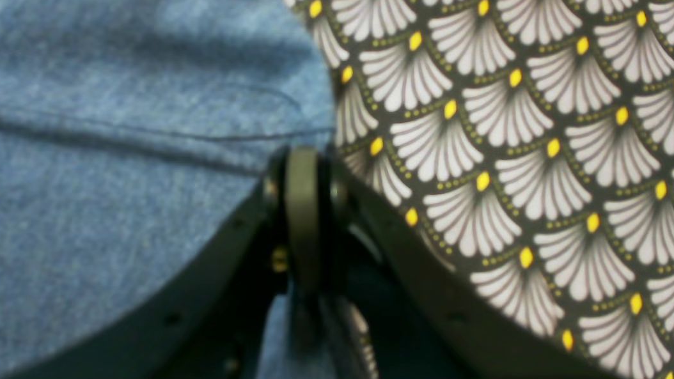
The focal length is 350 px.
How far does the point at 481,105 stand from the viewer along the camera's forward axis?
0.414ft

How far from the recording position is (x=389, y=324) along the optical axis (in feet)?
0.24

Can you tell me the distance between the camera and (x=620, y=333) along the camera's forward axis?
0.385 ft

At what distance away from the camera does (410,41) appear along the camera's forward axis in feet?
0.42

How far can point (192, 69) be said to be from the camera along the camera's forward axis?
0.411ft

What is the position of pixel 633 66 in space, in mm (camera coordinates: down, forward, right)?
(-44, 132, 107)

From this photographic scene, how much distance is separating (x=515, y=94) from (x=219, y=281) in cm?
11.7

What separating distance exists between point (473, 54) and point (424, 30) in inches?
0.76

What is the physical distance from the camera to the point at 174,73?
0.410 feet

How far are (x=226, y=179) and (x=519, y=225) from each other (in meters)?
0.10

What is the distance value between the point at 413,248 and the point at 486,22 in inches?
3.92

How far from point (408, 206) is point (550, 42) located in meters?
0.08

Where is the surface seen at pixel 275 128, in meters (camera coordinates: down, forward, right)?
(-0.021, 0.120, -0.021)

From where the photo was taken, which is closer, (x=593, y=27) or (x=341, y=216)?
(x=341, y=216)

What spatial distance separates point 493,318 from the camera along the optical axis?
0.06 meters

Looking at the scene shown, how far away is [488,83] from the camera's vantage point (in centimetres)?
12.8

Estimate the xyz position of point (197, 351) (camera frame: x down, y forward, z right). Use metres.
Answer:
(0.026, 0.054, -0.022)

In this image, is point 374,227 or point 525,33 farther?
point 525,33

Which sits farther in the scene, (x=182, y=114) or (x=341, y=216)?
(x=182, y=114)

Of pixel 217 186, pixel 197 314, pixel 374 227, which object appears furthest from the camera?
pixel 217 186

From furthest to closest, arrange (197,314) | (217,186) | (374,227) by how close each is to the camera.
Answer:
(217,186), (374,227), (197,314)

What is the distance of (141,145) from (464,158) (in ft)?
0.37

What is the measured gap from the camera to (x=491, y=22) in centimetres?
13.1
